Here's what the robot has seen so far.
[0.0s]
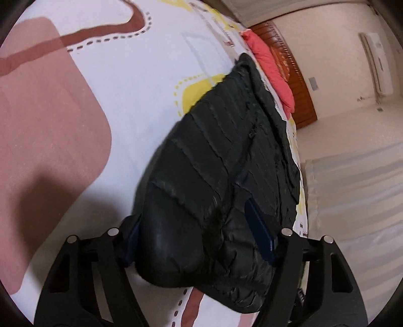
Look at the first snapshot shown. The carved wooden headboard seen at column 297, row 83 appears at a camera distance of 131.7 cm.
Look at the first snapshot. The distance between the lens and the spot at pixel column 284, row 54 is 117.8 cm.
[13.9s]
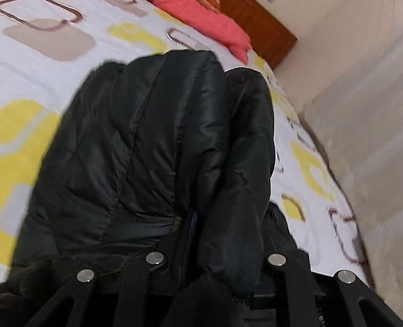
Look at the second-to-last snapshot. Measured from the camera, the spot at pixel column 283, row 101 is 111.9 cm away.
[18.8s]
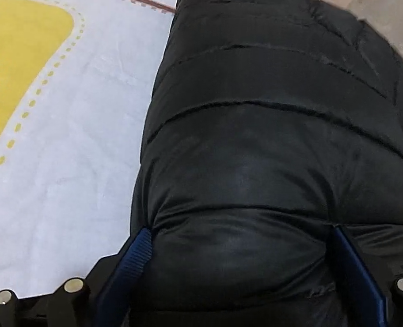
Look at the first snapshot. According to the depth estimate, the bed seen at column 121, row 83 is 10.3 cm from the camera.
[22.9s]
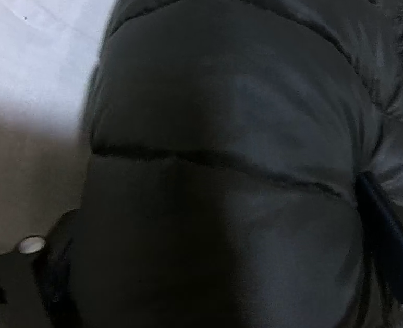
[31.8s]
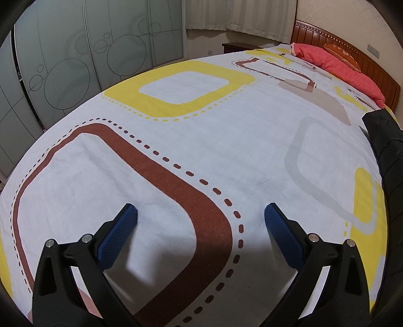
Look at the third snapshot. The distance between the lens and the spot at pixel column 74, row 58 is 18.3 cm.
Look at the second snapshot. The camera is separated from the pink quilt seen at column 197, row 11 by 101.1 cm.
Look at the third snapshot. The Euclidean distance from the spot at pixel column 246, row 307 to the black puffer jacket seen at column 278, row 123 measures 7.5 cm.
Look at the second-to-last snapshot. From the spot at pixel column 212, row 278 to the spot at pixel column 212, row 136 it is 3.4 cm.
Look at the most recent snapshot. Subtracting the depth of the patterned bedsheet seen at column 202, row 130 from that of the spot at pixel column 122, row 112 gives 2.3 cm.
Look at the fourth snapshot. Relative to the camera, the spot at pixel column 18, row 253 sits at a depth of 7.1 cm.
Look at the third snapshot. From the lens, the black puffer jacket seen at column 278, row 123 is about 11.2 cm away.
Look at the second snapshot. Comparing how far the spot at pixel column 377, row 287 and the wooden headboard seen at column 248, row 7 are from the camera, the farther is the wooden headboard seen at column 248, row 7.
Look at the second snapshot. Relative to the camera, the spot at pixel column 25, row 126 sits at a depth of 21.2 cm.
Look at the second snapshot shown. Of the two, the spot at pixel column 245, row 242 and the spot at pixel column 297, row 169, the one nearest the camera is the spot at pixel column 245, row 242.
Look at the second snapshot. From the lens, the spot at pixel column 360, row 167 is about 72.1 cm away.
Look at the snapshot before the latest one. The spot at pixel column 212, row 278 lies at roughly 6.7 cm from the camera.
